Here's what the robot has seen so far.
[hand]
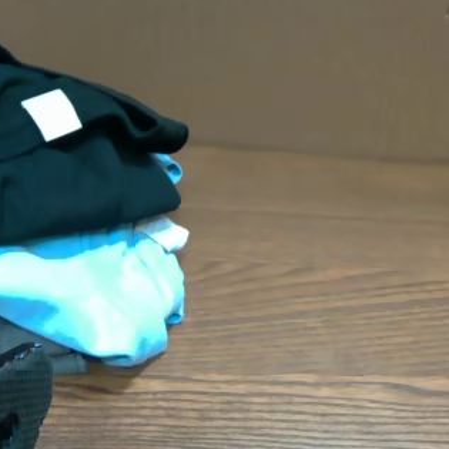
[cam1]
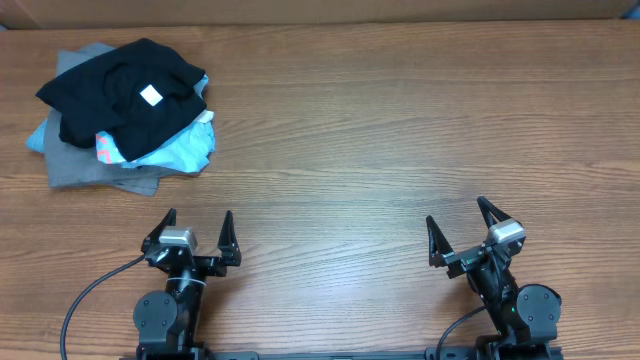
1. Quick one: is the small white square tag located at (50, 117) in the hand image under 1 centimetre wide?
Nope.
